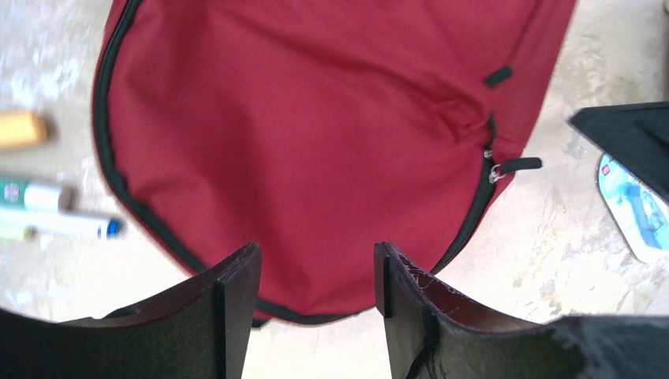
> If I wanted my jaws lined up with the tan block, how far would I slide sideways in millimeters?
left 221 mm
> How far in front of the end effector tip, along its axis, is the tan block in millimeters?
115 mm
